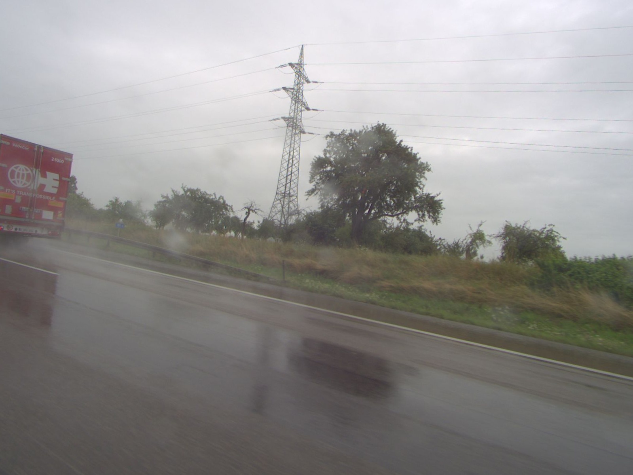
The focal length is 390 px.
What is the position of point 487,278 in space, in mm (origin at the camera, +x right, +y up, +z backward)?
(7130, -1649, -16594)

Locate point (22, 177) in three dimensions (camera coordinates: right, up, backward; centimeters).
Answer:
(-1050, 208, -1356)

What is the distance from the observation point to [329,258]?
19.7 m

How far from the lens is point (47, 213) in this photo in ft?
47.1

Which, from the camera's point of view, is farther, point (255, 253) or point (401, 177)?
point (401, 177)

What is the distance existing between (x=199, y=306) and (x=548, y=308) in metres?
12.3

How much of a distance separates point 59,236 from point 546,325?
17959 mm

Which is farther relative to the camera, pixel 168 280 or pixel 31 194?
pixel 31 194

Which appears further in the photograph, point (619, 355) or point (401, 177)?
point (401, 177)

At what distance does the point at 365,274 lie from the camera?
57.4ft

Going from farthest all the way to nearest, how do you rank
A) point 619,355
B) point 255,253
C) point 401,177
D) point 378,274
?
1. point 401,177
2. point 255,253
3. point 378,274
4. point 619,355

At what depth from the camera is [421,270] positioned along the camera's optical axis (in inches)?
704

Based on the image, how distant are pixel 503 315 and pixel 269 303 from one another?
8797 millimetres

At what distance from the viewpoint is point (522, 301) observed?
14605 millimetres

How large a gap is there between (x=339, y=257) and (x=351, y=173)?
20150 mm

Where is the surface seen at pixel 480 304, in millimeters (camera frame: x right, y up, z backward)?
(6141, -2438, -14926)

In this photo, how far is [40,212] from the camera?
14130 mm

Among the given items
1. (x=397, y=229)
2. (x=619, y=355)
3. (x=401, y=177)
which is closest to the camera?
(x=619, y=355)

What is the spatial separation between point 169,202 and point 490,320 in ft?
119

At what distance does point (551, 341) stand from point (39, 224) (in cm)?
1732

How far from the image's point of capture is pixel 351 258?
19.3 metres

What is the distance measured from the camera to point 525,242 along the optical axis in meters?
53.6

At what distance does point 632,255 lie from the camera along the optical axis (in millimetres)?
16254
